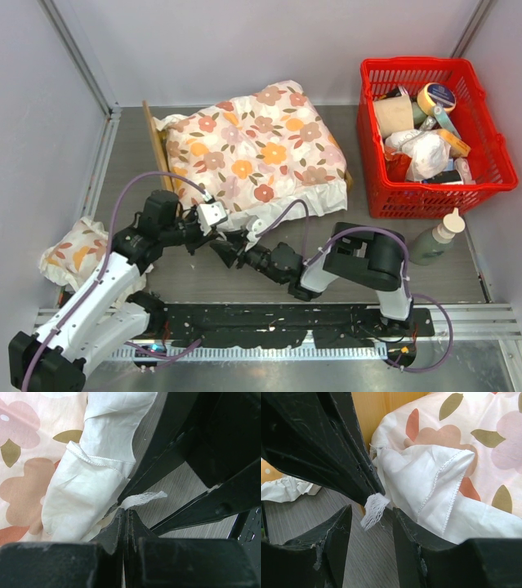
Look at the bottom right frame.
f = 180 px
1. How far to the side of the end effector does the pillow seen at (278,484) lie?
Probably 17.7cm left.
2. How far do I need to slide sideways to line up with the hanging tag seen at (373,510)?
0.3cm right.
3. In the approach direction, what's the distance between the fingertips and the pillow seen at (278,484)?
Approximately 13.5cm.
